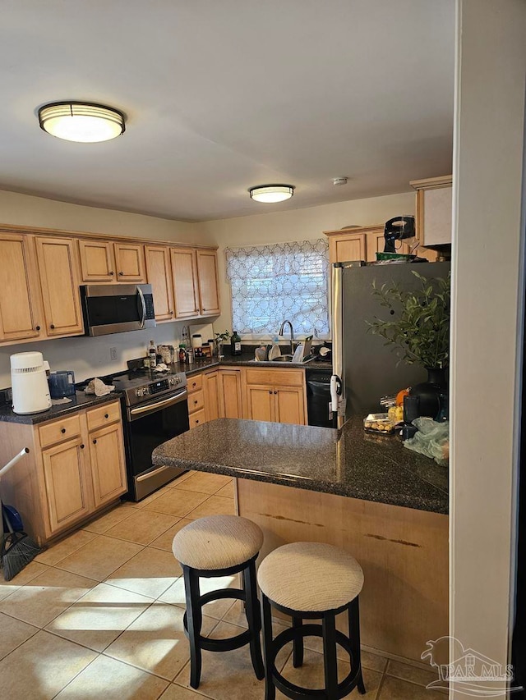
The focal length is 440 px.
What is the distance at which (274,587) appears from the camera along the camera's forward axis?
1.49 metres

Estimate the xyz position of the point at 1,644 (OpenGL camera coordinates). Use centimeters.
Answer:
(-127, -143, -212)

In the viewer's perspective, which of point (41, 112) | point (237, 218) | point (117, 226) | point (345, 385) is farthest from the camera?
point (237, 218)

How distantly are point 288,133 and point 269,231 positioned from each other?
2.57 metres

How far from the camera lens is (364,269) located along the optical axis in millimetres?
2551

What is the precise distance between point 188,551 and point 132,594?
1.00 metres

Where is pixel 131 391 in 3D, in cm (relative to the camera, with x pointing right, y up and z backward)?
(-106, -33, -353)

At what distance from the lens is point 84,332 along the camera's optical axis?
352cm

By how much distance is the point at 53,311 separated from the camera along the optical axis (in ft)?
10.6

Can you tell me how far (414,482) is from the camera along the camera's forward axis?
1.45 metres

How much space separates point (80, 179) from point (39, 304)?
0.94 m

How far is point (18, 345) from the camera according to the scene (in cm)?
332

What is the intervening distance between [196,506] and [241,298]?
8.45 feet

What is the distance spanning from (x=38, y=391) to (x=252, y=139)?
2111 mm

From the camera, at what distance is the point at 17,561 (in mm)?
2689

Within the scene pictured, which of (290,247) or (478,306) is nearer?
(478,306)

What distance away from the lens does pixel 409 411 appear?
6.14 feet

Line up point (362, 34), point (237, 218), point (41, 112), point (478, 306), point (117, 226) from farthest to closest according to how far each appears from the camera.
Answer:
point (237, 218) → point (117, 226) → point (41, 112) → point (362, 34) → point (478, 306)

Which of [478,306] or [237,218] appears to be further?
[237,218]

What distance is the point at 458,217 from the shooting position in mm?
975

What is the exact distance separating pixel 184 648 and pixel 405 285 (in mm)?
2143

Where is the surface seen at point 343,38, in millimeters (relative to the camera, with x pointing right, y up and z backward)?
(277, 1078, -1508)

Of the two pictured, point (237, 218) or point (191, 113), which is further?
point (237, 218)
